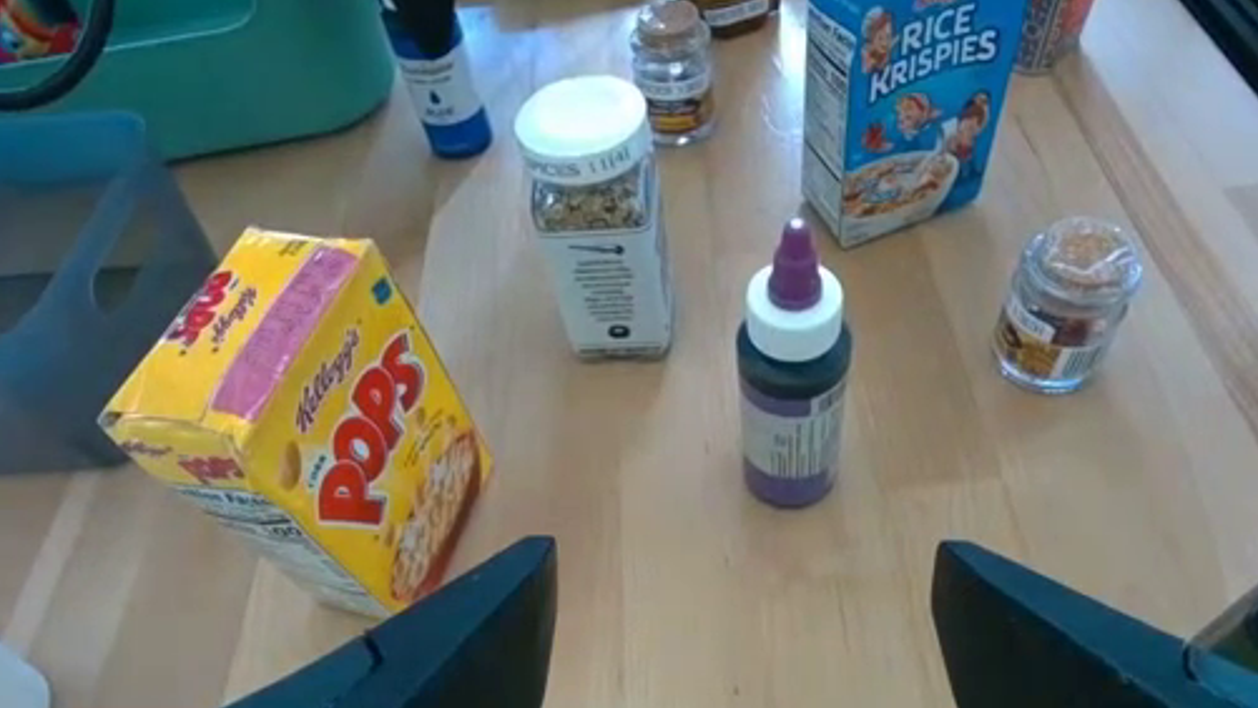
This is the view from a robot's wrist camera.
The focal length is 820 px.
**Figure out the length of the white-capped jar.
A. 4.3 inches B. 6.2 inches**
A

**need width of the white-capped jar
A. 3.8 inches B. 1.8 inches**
B

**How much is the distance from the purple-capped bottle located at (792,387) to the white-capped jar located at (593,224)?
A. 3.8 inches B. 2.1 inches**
A

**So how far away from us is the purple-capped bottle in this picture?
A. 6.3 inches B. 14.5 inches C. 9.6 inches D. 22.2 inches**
C

